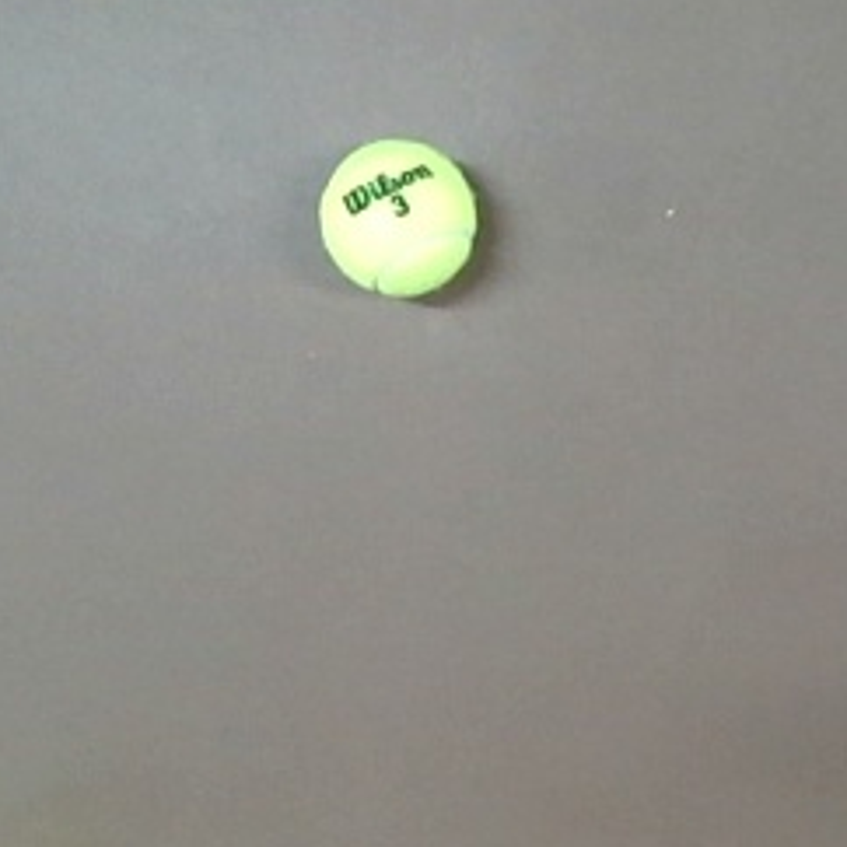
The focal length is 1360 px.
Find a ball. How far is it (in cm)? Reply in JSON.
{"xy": [400, 211], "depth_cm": 58.5}
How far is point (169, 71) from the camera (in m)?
0.639
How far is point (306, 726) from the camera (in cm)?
68.7
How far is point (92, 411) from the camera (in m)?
0.667
